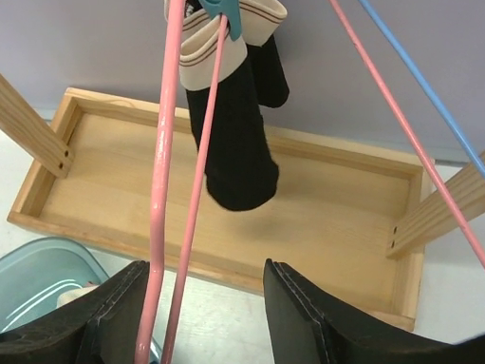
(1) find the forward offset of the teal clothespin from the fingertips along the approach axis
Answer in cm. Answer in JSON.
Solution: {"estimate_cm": 18.7}
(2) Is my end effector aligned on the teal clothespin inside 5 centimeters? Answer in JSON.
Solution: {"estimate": true}
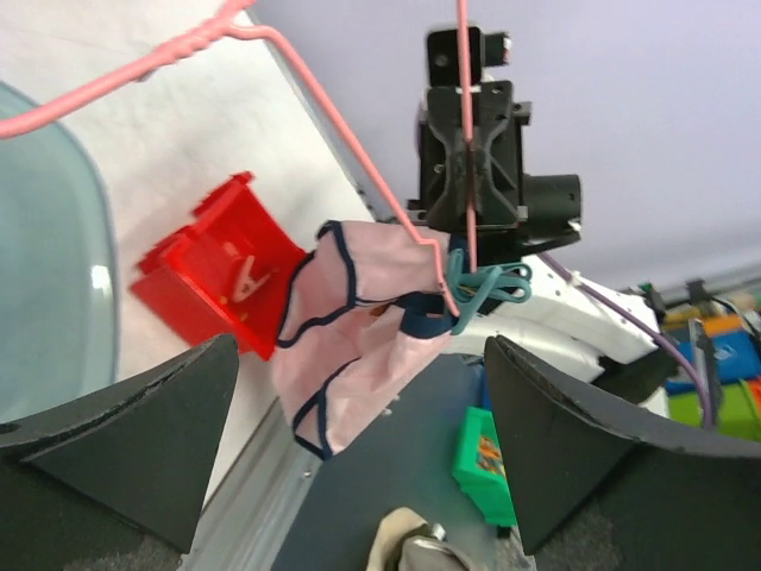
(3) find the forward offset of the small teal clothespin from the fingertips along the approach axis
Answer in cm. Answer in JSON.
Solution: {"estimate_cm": 11.1}
